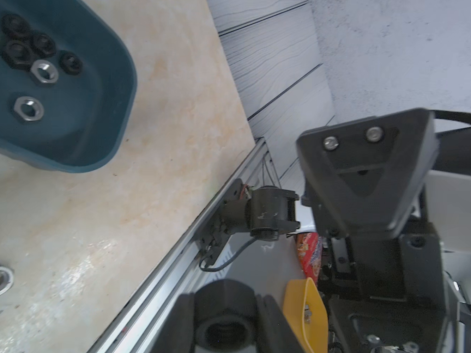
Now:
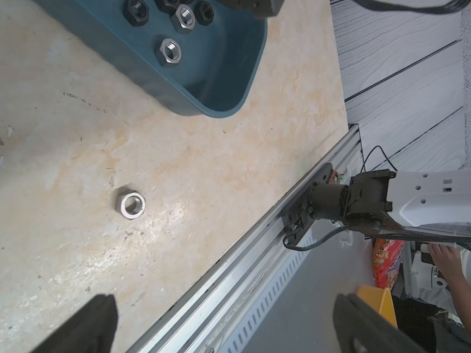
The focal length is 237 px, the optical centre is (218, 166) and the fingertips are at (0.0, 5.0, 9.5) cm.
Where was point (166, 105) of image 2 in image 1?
[31, 164]
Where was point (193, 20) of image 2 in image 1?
[55, 73]
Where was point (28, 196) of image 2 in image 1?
out of view
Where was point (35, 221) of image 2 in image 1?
out of view
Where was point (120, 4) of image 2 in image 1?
out of view
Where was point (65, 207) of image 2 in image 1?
out of view
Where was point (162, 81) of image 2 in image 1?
[10, 149]
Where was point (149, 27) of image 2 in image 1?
out of view
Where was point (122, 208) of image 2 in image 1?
out of view
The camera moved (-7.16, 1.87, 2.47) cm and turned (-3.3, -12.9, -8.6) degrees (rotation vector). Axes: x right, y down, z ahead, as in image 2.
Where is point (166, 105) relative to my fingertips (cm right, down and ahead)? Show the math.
Match in image 1: (31, 164)
Lens distortion: small
Corrected for the turn = (31, 164) rotated by (3.3, 12.9, 8.6) degrees = (108, 131)
Parallax in x = 108 - 166 = -58 px
Pixels from centre = 108 - 218 = -110 px
Depth = (focal length · move right - pixels from centre · move ahead) / parallax = (237 · (-7.16) - (-110) · 2.47) / (-58) = (-1696.92 - (-271.7)) / (-58) = -1425.22 / (-58) = 24.6 cm
Right of the camera ≈ -5.4 cm
Down from the camera ≈ -6.0 cm
From the fingertips = (right, down, depth) - fingertips = (-5.4, -6.0, 24.6) - (0.0, 5.0, 9.5) = (-5.4, -11.0, 15.1) cm
Would the fingertips close on that exact spot? no
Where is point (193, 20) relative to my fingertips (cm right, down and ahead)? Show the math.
Match in image 1: (55, 73)
Lens distortion: small
Corrected for the turn = (55, 73) rotated by (3.3, 12.9, 8.6) degrees = (136, 50)
Parallax in x = 136 - 193 = -57 px
Pixels from centre = 136 - 218 = -82 px
Depth = (focal length · move right - pixels from centre · move ahead) / parallax = (237 · (-7.16) - (-82) · 2.47) / (-57) = (-1696.92 - (-202.54)) / (-57) = -1494.38 / (-57) = 26.2 cm
Right of the camera ≈ -2.8 cm
Down from the camera ≈ -15.1 cm
From the fingertips = (right, down, depth) - fingertips = (-2.8, -15.1, 26.2) - (0.0, 5.0, 9.5) = (-2.8, -20.1, 16.7) cm
Would the fingertips close on that exact spot? no
